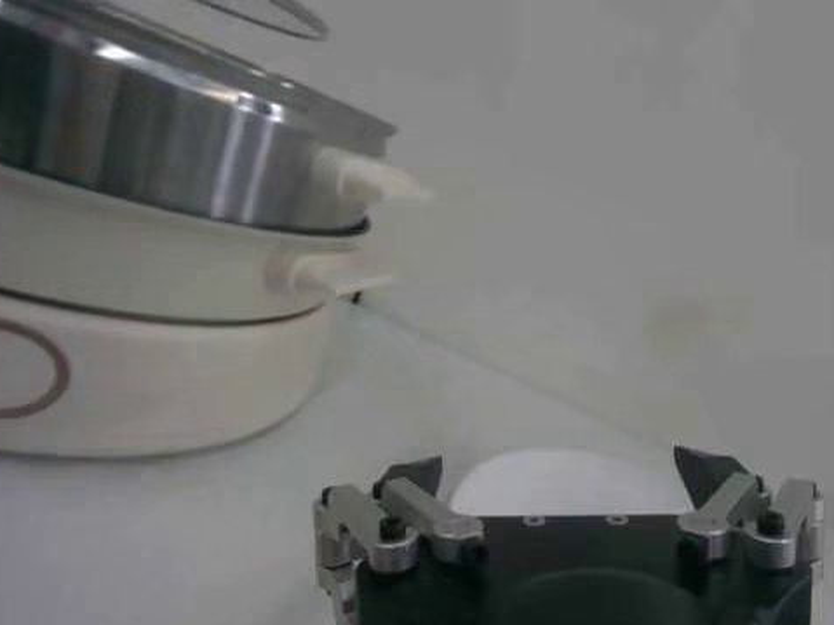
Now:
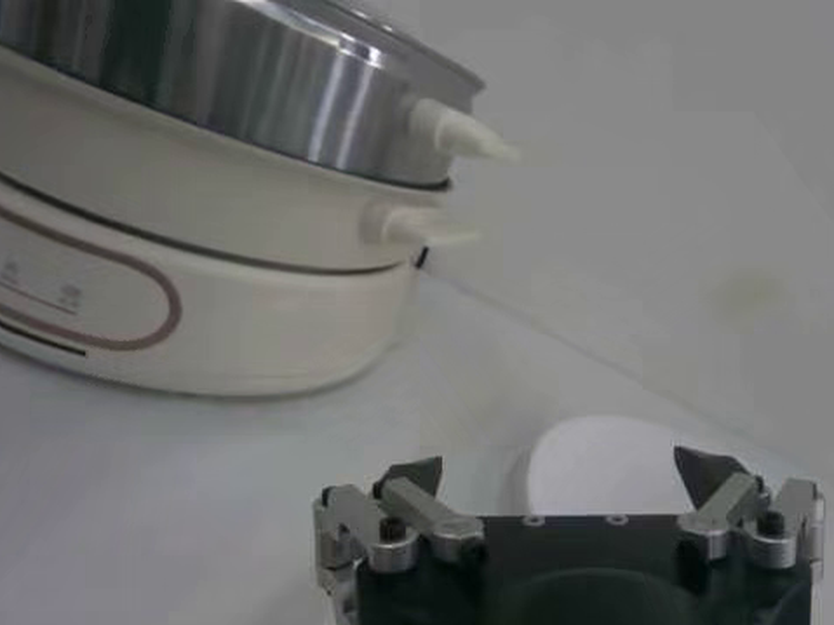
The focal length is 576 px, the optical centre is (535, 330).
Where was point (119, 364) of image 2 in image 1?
[4, 432]
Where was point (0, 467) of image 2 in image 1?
out of view
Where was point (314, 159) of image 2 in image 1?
[217, 214]
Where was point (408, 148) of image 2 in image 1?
[313, 198]
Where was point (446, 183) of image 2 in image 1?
[363, 226]
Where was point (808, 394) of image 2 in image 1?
[739, 417]
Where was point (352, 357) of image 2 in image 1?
[270, 407]
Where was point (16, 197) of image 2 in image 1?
out of view
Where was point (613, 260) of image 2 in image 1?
[547, 292]
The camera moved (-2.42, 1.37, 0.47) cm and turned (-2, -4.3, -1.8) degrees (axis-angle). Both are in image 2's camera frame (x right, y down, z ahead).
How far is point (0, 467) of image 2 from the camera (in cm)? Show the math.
In image 1: out of view, so can't triangulate
Depth by eye ≈ 23.5 cm
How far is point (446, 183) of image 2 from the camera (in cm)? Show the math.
In image 1: (363, 226)
Lens distortion: small
Without the rotation = (363, 226) rotated by (2, 4.3, 1.8) degrees = (412, 203)
Disparity in x = 412 - 446 = -34 px
Pixels from centre = 412 - 535 = -123 px
Depth = (focal length * move right - pixels from centre * move ahead) / disparity = (576 * (-2.42) - (-123) * 0.47) / (-34) = (-1393.92 - (-57.81)) / (-34) = -1336.11 / (-34) = 39.3 cm
